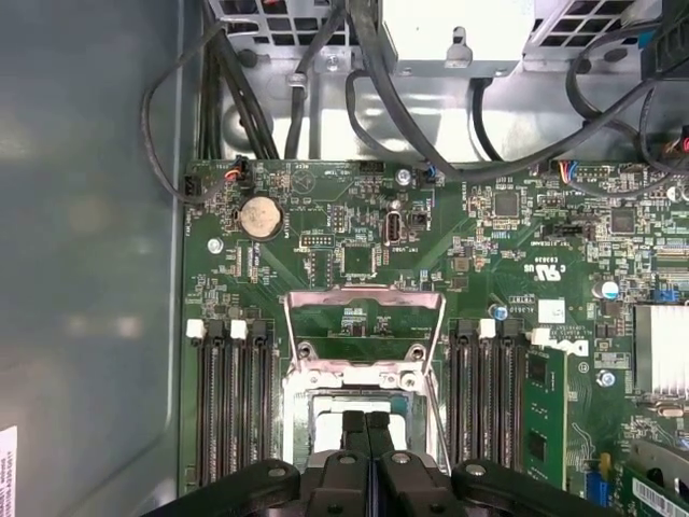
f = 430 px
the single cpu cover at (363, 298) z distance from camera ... 210 mm
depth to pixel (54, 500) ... 127 mm
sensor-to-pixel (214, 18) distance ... 203 mm
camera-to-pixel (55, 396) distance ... 127 mm
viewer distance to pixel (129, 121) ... 168 mm
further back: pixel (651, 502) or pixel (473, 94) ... pixel (473, 94)
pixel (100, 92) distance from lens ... 148 mm
